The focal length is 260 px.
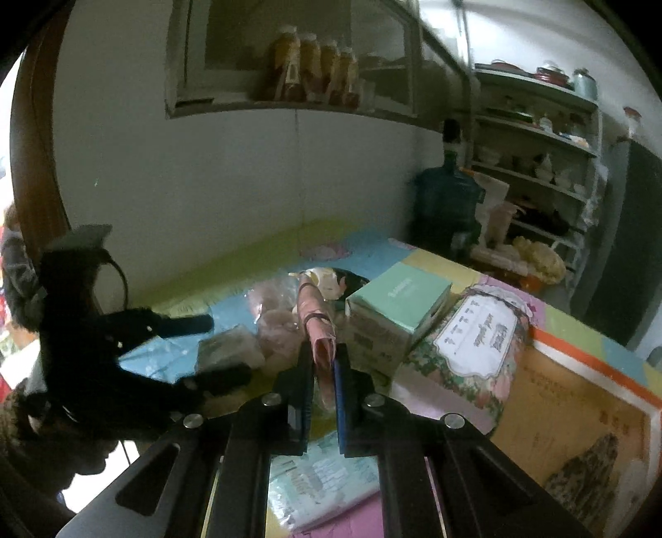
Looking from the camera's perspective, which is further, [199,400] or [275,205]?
[275,205]

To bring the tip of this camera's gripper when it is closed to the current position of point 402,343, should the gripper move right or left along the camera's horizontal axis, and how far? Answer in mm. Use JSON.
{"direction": "right", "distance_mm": 55}

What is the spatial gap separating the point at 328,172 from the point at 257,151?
199 mm

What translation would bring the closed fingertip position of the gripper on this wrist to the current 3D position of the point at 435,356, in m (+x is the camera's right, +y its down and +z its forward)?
(0.074, 0.014, 0.029)

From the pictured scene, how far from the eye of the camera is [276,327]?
228 millimetres

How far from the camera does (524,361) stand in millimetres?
198

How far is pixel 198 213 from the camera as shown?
0.36 meters

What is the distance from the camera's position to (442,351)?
16.1 cm

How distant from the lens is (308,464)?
0.12m

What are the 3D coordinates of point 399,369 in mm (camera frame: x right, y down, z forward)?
(50, 59, 162)

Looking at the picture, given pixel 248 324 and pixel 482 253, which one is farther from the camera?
pixel 482 253

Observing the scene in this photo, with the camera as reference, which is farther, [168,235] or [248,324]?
[168,235]

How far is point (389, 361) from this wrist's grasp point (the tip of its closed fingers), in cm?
8.7

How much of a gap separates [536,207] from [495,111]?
28.61 inches

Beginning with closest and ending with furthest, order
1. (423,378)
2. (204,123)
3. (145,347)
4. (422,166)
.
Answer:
1. (423,378)
2. (145,347)
3. (204,123)
4. (422,166)

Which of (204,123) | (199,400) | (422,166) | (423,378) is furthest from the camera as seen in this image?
(422,166)

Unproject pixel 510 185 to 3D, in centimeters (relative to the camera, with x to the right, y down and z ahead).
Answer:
(137.4, -72.5, 142.8)

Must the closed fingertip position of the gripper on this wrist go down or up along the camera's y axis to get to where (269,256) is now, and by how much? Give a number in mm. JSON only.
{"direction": "up", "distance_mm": 81}

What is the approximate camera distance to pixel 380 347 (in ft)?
0.65

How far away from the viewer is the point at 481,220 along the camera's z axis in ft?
3.42

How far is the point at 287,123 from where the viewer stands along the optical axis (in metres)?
0.42

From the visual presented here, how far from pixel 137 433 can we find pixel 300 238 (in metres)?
0.43

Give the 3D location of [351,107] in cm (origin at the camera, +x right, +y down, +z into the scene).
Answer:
(6.3, -42.7, 51.3)

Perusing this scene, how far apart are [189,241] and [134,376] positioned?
30.5cm

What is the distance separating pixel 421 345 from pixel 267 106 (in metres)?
0.45

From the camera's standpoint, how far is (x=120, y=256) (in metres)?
0.28

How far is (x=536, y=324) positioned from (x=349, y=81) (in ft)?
2.04
